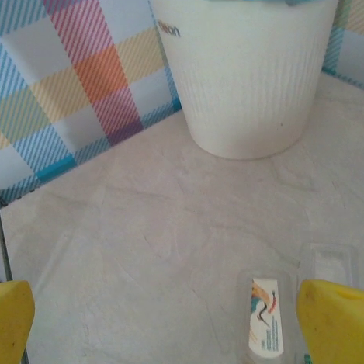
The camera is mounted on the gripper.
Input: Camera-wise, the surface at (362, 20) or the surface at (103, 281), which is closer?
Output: surface at (103, 281)
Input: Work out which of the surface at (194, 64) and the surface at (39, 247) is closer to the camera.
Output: surface at (194, 64)
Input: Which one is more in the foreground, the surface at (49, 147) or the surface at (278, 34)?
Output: surface at (278, 34)
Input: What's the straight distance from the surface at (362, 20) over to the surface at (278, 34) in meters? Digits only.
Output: 0.320
